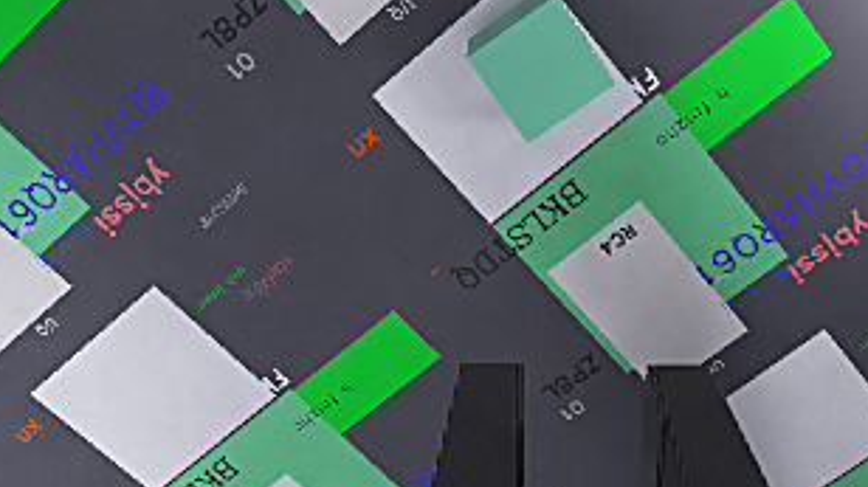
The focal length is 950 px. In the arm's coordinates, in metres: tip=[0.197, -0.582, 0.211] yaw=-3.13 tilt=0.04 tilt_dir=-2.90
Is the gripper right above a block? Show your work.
Block: pixel (539, 63)
Spot straight below the gripper: (522, 91)
Gap right in the picture ≈ 0.006 m
Gap up in the picture ≈ 0.011 m
Picture right, in the arm's axes = (cos(yaw), sin(yaw)) = (cos(-3.13), sin(-3.13)) = (-1.000, -0.012)
Picture up, in the arm's axes = (-sin(yaw), cos(yaw)) = (0.012, -1.000)
Move = gap right × picture right + gap up × picture up = 0.006 × (-1.000, -0.012) + 0.011 × (0.012, -1.000) = (-0.006, -0.011) m
Target = tip + move = (0.197, -0.582) + (-0.006, -0.011) = (0.191, -0.593) m
Distance to move = √((-0.006)² + (-0.011)²) = 0.013 m
Lined up (within 0.02 m)? 0.013 < 0.02, so yes
